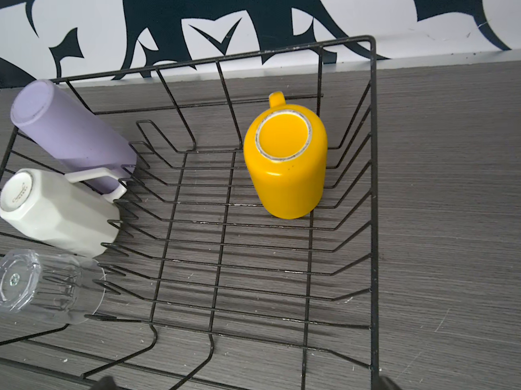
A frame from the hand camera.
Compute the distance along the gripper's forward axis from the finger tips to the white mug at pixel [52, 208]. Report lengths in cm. Around 20.6 cm to go.
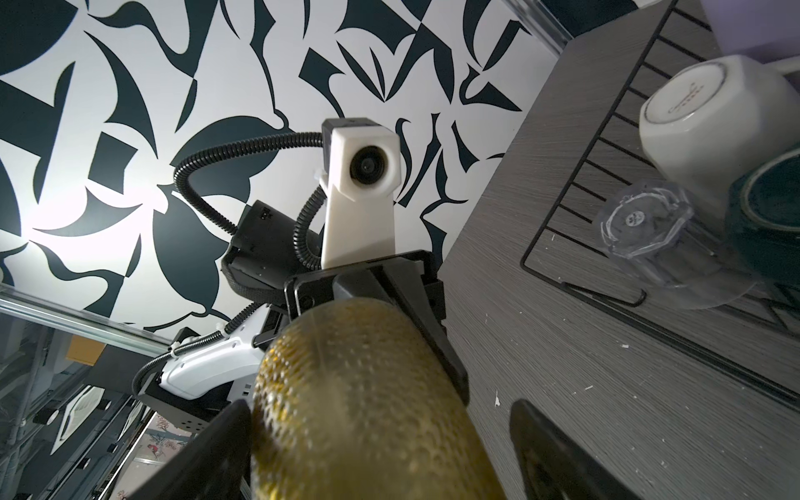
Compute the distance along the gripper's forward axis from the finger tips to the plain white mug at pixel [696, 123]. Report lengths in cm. Around 15.0 cm to go.
